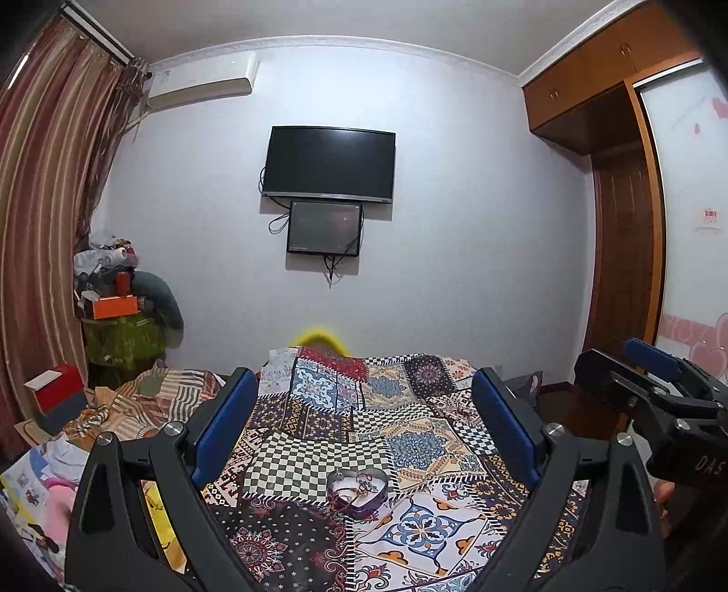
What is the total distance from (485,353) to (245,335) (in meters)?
1.566

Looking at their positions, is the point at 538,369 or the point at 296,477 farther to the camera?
the point at 538,369

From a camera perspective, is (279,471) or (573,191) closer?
(279,471)

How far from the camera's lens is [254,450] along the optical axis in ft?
1.576

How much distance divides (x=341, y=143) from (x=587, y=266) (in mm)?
2097

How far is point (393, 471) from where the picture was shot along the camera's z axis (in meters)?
0.444

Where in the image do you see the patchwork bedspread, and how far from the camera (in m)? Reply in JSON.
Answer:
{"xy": [410, 437], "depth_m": 0.552}

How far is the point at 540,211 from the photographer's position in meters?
1.667

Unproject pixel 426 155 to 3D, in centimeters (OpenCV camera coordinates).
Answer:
(37.9, -84.9, 154.6)

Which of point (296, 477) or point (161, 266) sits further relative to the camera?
point (161, 266)

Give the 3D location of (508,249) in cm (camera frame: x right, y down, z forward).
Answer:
(96.0, -29.1, 167.6)

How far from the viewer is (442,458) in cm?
44.9

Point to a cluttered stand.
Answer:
(121, 327)

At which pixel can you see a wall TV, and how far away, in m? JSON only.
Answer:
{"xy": [330, 163], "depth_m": 1.436}

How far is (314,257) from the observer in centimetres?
156.3

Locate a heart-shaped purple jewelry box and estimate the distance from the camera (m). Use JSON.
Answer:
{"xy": [357, 491], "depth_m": 0.369}

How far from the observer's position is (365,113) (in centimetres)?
147.3

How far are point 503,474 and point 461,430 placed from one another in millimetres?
193

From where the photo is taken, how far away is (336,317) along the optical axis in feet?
5.319

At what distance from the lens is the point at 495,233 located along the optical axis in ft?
5.419

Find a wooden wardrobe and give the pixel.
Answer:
(628, 254)

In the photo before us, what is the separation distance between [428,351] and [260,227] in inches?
49.88
